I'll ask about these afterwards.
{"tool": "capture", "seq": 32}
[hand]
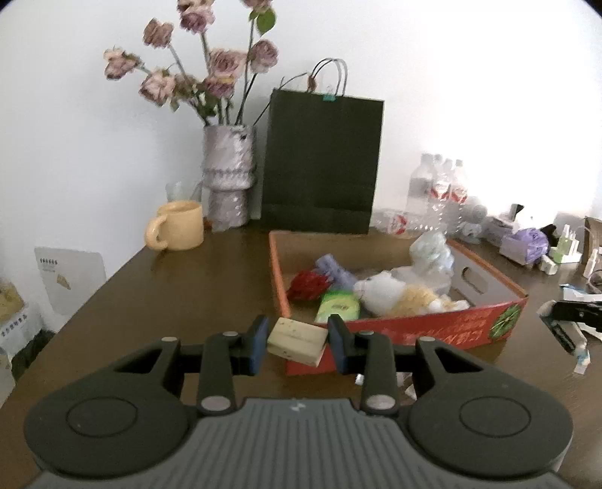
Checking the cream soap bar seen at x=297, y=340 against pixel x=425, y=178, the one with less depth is the cream soap bar seen at x=297, y=340.
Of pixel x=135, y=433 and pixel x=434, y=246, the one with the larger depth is pixel x=434, y=246.
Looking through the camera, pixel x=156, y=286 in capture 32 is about three hundred ninety-five millimetres away.
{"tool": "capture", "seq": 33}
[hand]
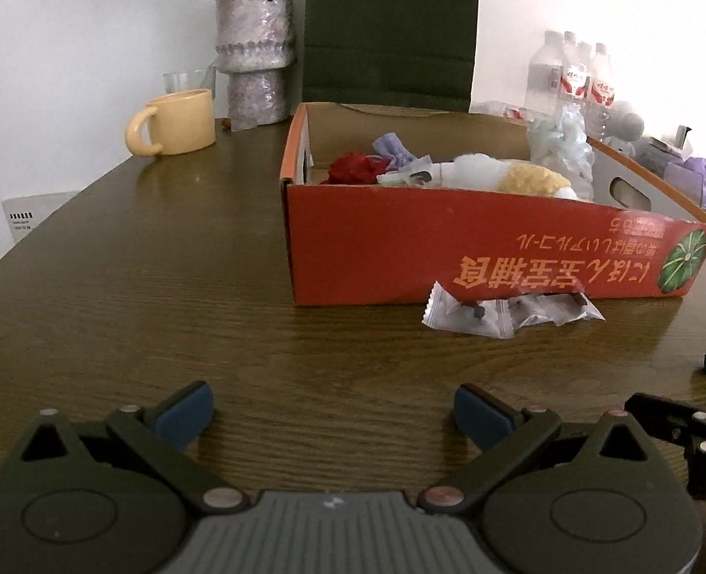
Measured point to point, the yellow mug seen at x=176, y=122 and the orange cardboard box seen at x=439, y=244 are four hundred six millimetres apart.
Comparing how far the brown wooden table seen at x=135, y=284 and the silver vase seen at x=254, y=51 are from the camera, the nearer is the brown wooden table.
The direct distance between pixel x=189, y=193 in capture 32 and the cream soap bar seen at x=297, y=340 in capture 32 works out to five hundred forty-nine millimetres.
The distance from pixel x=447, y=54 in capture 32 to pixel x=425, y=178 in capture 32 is three hundred ninety-one millimetres.
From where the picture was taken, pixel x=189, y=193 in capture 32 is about five hundred ninety-three millimetres away.
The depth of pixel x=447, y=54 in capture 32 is five hundred sixty-eight millimetres.
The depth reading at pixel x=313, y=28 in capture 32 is five hundred fifty-seven millimetres.
